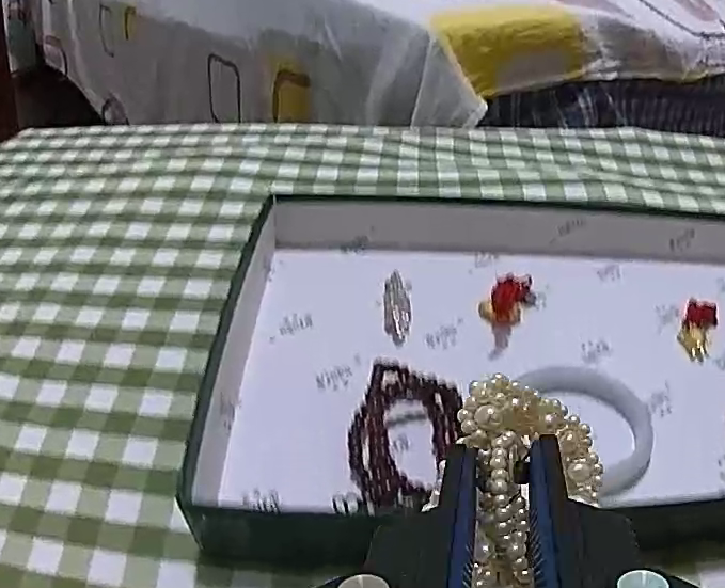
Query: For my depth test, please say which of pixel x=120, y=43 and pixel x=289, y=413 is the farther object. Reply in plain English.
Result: I think pixel x=120, y=43.
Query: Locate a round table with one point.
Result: I don't see the round table anywhere in the frame.
